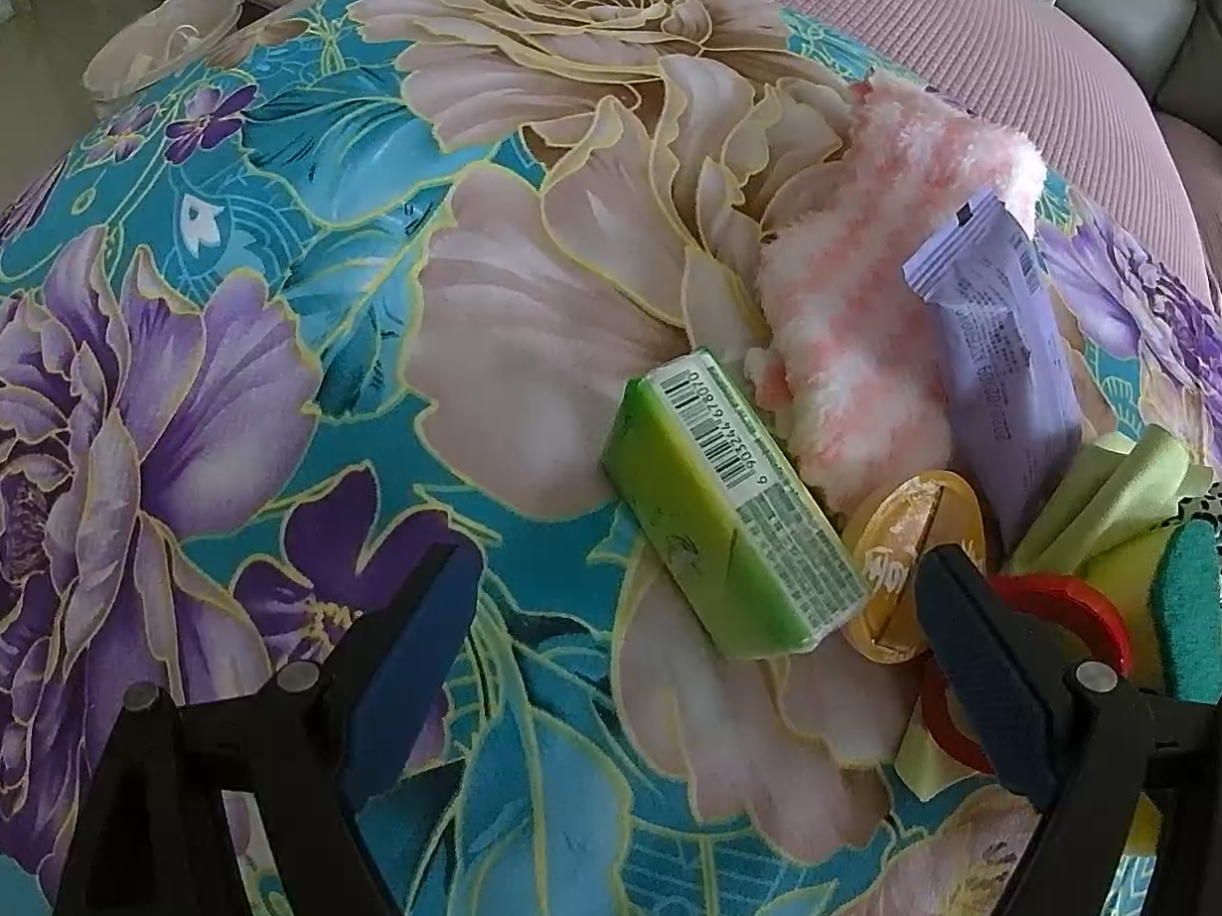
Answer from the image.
How far into the scene is the teal floral cloth, counting from the camera? [m] Return JSON. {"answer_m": 0.142}
Length of the green soap box (longest side)? [m] Return JSON. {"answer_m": 0.063}
How far apart, point to point, are the teal floral cloth at (197, 320) and the fluffy pink-and-white sock at (852, 309)? [m] Return JSON. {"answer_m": 0.200}
Say how far the green soap box at (734, 498) is from the lilac sachet at (997, 328). [m] Return JSON. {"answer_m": 0.088}
